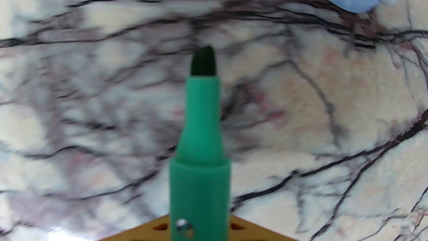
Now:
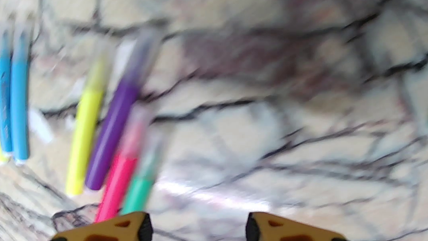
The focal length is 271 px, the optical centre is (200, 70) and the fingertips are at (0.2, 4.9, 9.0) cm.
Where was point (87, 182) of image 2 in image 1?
out of view
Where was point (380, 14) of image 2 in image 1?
[158, 173]
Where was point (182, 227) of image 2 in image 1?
out of view
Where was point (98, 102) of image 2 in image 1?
out of view
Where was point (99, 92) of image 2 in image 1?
out of view
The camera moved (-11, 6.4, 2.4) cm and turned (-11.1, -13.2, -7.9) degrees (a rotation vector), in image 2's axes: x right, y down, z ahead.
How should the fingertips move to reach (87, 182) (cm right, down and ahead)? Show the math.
In image 1: out of view, so can't triangulate
Depth ≈ 17.3 cm
Right of the camera ≈ -8.4 cm
Down from the camera ≈ 8.2 cm
Offset = (right, down, depth) - fingertips = (-8.4, 8.2, 17.3) - (0.2, 4.9, 9.0) = (-8.6, 3.3, 8.3) cm
Between the fingers? no
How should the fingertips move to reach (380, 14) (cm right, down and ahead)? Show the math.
In image 1: (158, 173)
Lens distortion: too large to triangulate
Depth ≈ 13.9 cm
Right of the camera ≈ 11.5 cm
Down from the camera ≈ -3.5 cm
Offset = (right, down, depth) - fingertips = (11.5, -3.5, 13.9) - (0.2, 4.9, 9.0) = (11.3, -8.4, 4.9) cm
Between the fingers? no
